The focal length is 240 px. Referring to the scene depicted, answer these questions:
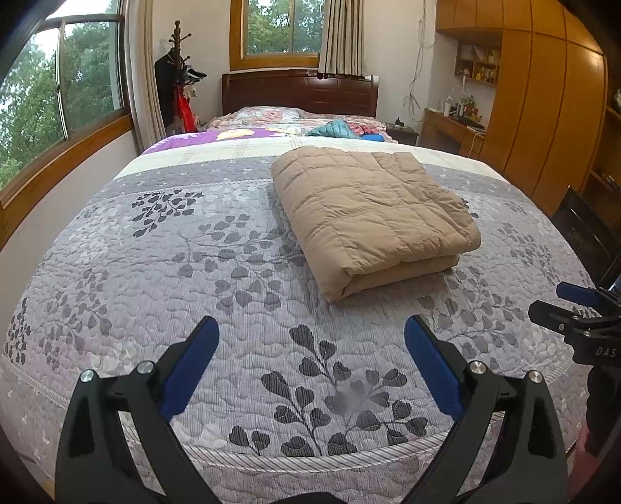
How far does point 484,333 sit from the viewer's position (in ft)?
0.803

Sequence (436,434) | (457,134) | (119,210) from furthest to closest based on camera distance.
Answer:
(457,134) → (119,210) → (436,434)

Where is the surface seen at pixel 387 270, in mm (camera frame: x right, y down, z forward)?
(87, 18, 269)

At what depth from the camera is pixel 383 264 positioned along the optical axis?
0.806 feet

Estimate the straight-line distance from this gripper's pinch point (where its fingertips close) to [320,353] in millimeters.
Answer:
120

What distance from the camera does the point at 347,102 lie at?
2.487m

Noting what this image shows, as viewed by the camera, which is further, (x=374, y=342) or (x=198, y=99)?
(x=198, y=99)

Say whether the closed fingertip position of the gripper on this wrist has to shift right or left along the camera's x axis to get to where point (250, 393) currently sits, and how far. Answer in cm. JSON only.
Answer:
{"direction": "left", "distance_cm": 6.0}

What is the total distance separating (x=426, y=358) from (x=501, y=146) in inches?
92.97

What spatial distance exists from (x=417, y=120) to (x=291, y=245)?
3331 mm

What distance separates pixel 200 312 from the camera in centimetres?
25.6

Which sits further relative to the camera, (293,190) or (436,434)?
(293,190)

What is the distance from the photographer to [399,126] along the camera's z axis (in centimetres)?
258.7

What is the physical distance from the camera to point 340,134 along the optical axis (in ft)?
4.671

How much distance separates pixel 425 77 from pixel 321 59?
4.751 ft

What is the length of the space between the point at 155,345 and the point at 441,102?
370.0 cm

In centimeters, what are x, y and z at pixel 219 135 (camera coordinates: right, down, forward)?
(-48.3, -61.7, 104.5)

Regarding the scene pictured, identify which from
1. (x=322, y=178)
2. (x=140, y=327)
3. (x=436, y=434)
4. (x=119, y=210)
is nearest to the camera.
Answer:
(x=436, y=434)

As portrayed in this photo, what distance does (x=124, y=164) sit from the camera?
4.621 ft

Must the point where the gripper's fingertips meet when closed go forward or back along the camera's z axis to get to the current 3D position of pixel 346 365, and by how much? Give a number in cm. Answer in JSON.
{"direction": "forward", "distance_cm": 9.1}

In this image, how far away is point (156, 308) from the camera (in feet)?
0.826

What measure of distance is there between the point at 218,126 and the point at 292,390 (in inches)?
101.86

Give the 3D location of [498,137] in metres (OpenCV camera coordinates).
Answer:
(1.686, -1.067, 1.461)

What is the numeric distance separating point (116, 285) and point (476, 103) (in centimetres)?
382.3

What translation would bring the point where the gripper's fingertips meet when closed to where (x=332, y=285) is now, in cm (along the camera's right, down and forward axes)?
(2.0, -0.2, 12.2)

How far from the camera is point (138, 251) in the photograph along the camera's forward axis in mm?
326

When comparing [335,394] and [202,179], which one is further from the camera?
[202,179]
